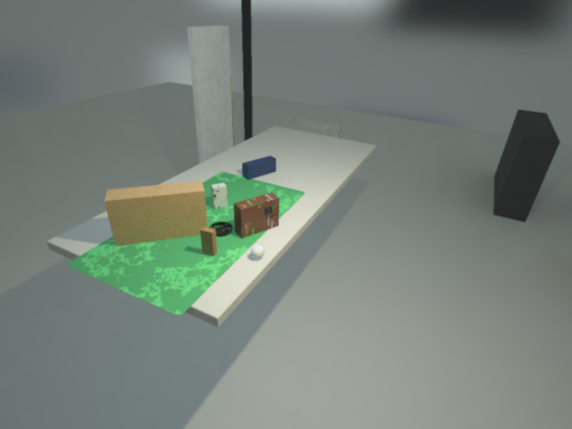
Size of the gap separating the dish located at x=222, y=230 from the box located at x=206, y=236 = 0.07 metres
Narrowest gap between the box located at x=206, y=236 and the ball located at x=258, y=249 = 0.09 metres
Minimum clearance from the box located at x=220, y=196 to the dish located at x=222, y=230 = 0.10 metres
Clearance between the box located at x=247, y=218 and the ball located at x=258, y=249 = 0.08 metres
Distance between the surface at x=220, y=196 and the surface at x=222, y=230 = 0.14 metres
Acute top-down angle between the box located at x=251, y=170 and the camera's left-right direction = 40°
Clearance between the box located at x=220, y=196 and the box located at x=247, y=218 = 0.15 metres
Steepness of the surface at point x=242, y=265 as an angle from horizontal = 0°
